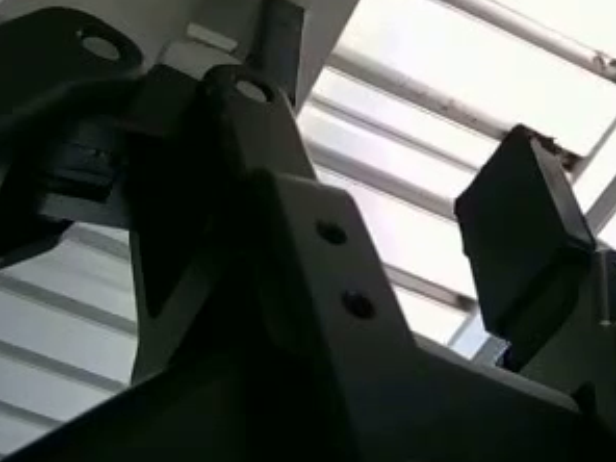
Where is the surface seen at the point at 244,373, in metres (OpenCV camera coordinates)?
(-0.006, 0.013, 0.079)

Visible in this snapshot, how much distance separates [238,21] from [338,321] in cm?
19.0

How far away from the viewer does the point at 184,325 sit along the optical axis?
0.324 ft

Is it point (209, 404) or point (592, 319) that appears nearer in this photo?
point (209, 404)

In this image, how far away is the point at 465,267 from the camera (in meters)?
0.342

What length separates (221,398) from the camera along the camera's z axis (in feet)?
0.247

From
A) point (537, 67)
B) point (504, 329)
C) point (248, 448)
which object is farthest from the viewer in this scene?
point (537, 67)

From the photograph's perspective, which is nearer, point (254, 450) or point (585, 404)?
point (254, 450)

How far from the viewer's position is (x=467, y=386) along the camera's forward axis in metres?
0.086

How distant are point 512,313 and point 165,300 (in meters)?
0.056

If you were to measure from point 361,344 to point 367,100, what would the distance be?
0.232 meters

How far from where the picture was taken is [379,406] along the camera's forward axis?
0.229 feet

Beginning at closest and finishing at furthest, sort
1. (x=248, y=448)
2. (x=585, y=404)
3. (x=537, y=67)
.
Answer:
(x=248, y=448) → (x=585, y=404) → (x=537, y=67)

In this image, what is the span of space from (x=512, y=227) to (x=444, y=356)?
0.054 m

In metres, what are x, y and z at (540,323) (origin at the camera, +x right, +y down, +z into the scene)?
(0.035, 0.014, 0.123)

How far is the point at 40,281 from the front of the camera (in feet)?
1.190

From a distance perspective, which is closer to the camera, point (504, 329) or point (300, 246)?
point (300, 246)

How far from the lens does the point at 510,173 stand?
0.468ft

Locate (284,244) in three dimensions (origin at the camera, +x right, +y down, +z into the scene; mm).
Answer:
(-2, 1, 83)

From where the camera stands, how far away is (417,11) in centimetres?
27.7

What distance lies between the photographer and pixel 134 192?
10.9 centimetres

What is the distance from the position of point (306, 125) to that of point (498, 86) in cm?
7.2
